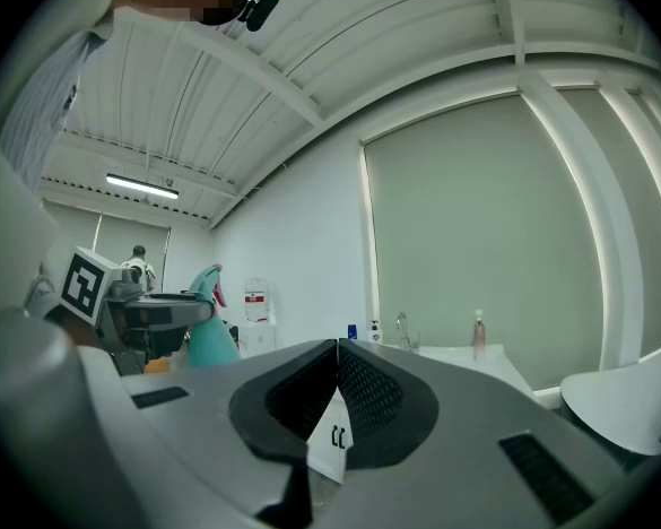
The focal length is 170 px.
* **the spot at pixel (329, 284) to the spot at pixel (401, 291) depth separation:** 20 cm.
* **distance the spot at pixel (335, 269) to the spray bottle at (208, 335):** 113 cm.
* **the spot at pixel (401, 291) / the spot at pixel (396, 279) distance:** 9 cm.
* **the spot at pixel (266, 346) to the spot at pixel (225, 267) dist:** 219 cm.
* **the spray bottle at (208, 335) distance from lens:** 19 cm.
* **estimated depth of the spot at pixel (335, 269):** 130 cm.
